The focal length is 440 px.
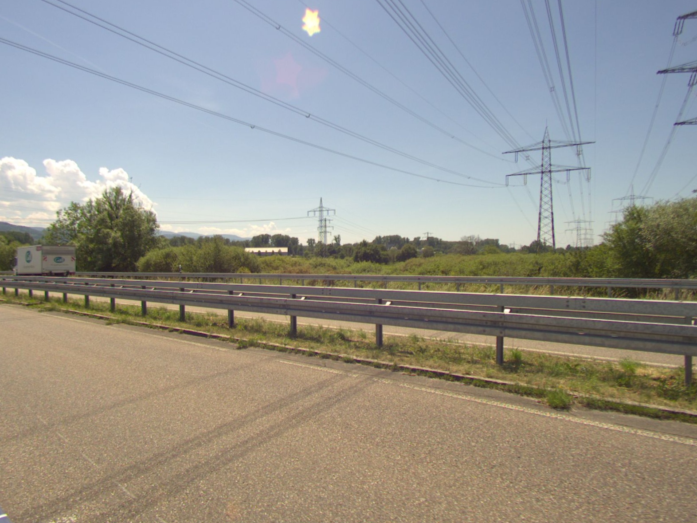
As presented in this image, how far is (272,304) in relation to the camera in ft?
28.1

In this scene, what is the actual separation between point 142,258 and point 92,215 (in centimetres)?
1328

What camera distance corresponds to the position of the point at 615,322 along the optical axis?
16.9 feet

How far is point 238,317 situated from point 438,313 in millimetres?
6210

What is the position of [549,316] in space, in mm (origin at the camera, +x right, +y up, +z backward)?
(2700, -716, -6258)

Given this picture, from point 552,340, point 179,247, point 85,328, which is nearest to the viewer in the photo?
point 552,340

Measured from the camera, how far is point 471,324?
622 cm

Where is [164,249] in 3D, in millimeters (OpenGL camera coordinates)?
(-27468, 1769, -63813)

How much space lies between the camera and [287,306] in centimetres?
832

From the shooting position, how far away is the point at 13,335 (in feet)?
29.5

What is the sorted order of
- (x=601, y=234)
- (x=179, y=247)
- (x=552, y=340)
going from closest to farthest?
(x=552, y=340) < (x=601, y=234) < (x=179, y=247)

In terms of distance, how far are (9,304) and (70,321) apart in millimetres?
7880

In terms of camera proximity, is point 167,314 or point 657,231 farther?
point 657,231

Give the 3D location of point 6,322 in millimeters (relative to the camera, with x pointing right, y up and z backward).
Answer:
(-9166, -1592, -11143)

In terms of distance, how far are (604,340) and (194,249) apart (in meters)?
49.3

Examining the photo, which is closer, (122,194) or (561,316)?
(561,316)

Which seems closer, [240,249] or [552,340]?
[552,340]

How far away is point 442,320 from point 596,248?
33.3 metres

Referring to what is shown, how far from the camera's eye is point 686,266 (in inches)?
1179

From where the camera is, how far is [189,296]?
10.2m

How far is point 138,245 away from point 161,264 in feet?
43.0

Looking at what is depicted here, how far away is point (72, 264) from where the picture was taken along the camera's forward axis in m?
33.7

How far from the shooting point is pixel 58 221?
222ft
